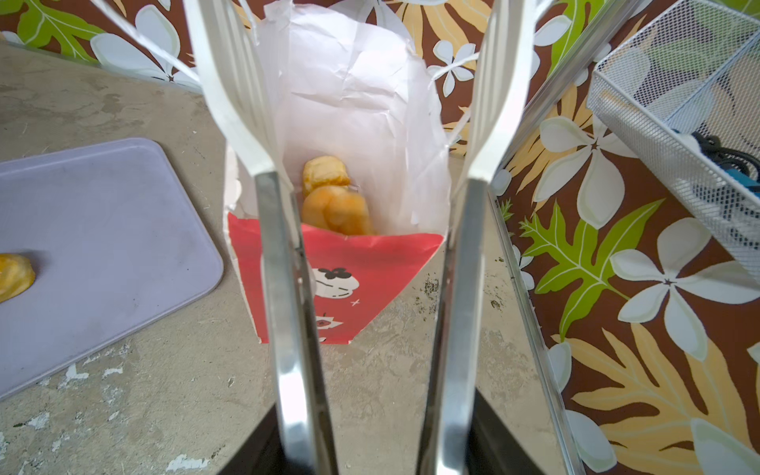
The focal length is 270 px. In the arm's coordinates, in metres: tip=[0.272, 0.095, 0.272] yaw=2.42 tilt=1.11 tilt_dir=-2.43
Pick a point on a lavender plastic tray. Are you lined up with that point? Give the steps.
Lavender plastic tray: pixel (99, 215)
Spot straight below the gripper: (317, 426)
Gap right in the picture: about -0.306 m
Gap up in the picture: about 0.202 m
Picture right, in the arm's axes = (cos(yaw), sin(yaw)) = (cos(2.42), sin(2.42)) = (-0.751, 0.661)
Picture up, in the arm's axes = (-sin(yaw), cos(yaw)) = (-0.661, -0.751)
Move = gap right * picture right + gap up * picture up = -0.306 * (-0.751, 0.661) + 0.202 * (-0.661, -0.751) = (0.096, -0.354) m
Target = tip + move = (0.272, 0.095) + (0.096, -0.354) = (0.368, -0.259) m
Distance to move = sqrt(0.096^2 + (-0.354)^2) = 0.367 m
Lined up (within 0.02 m)? 0.367 >= 0.02, so no
